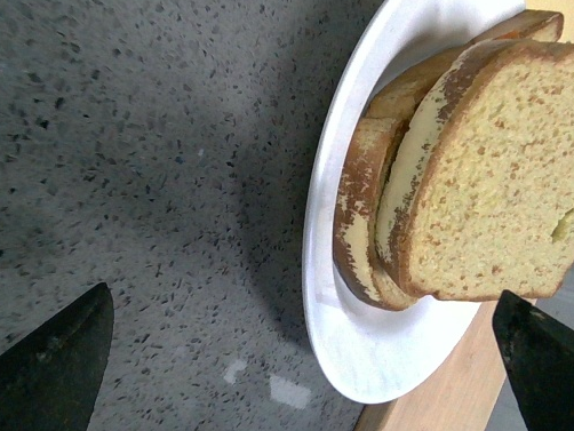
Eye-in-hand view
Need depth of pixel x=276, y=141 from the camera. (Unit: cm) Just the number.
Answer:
15.9
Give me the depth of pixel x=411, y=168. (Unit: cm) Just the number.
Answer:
15.7
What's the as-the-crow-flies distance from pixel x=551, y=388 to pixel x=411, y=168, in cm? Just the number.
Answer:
8.6
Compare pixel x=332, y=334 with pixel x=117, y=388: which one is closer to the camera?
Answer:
pixel x=117, y=388
